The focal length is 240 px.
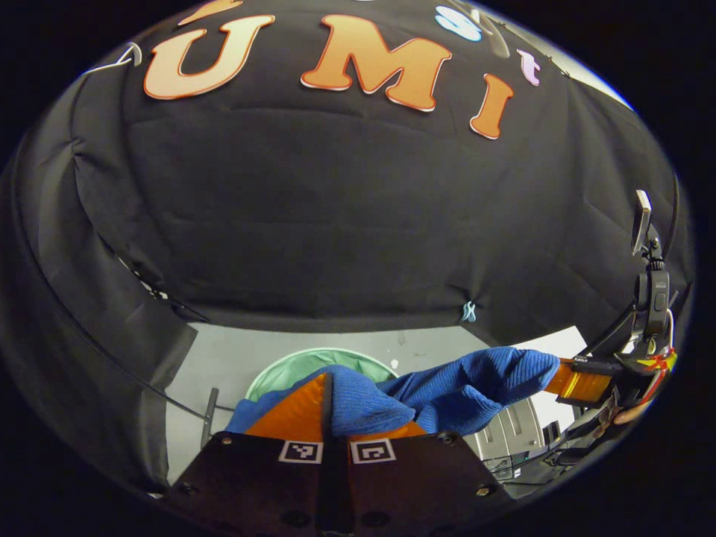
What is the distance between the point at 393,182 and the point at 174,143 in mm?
617

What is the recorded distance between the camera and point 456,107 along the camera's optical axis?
0.490m

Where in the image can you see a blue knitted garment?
(450, 391)

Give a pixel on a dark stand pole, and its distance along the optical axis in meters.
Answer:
(209,414), 0.560 meters

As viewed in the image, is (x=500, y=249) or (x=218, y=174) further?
(x=500, y=249)

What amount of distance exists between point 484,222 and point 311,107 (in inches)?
30.16

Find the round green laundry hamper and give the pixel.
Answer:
[293, 365]

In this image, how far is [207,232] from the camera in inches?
23.84

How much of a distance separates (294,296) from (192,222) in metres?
0.489

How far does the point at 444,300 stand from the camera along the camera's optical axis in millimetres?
1158

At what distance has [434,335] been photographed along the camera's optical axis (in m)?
1.186

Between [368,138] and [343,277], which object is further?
[343,277]

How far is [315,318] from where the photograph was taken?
3.335 feet

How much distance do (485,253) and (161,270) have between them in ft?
4.309

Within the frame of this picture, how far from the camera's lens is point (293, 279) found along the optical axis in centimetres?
82.5

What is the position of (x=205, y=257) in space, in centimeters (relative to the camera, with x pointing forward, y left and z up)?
(66.6, 49.7, 4.3)

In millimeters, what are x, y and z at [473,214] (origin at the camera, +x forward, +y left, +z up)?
(805, -440, 231)

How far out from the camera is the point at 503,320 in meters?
1.111

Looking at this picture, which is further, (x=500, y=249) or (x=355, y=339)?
(x=355, y=339)

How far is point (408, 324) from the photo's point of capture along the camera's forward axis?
3.827 feet
